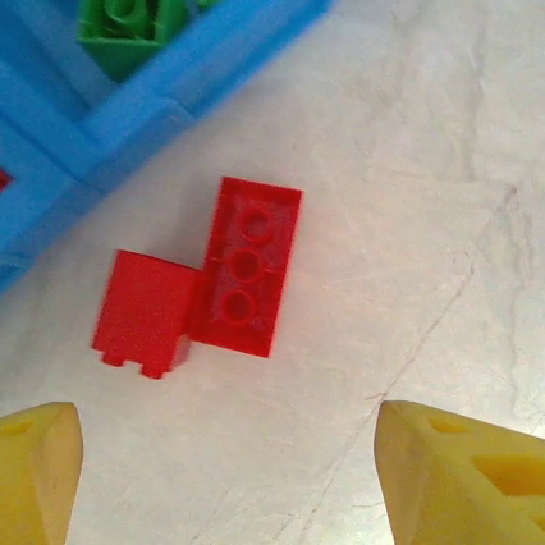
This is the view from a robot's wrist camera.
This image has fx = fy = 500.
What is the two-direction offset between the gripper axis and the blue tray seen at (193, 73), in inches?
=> Left 0.4 in, up 1.9 in.
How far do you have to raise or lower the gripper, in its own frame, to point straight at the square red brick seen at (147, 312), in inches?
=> Down 1.3 in.
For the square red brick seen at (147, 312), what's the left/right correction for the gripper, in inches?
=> Left 1.1 in.
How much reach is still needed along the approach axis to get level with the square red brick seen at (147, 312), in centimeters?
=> 8.5 cm.
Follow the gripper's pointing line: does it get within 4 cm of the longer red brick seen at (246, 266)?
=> Yes.
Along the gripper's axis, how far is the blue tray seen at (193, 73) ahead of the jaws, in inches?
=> 4.2 in.
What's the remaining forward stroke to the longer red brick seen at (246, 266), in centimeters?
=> 9.7 cm.
